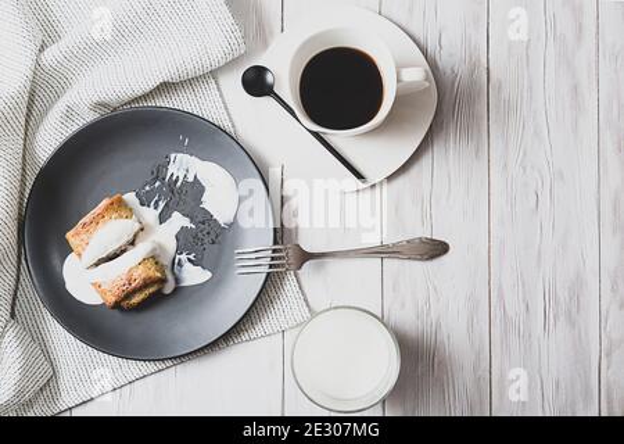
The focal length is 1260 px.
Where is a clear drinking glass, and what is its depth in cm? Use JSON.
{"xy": [345, 360], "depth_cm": 102.5}
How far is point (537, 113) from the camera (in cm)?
106.7
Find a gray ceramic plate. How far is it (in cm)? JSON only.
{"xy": [126, 171], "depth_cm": 107.3}
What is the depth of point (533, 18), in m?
1.07
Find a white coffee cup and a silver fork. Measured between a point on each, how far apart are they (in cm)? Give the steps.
White coffee cup: at (380, 58), depth ≈ 101.3 cm
Silver fork: at (301, 257), depth ≈ 104.6 cm
Gap across the image ≈ 17.3 cm
Depth gap = 104.6 − 101.3 = 3.3 cm
Straight-line distance = √(gap across the image² + depth gap²) = √(17.3² + 3.3²) = 17.6 cm
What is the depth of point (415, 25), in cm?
106.7
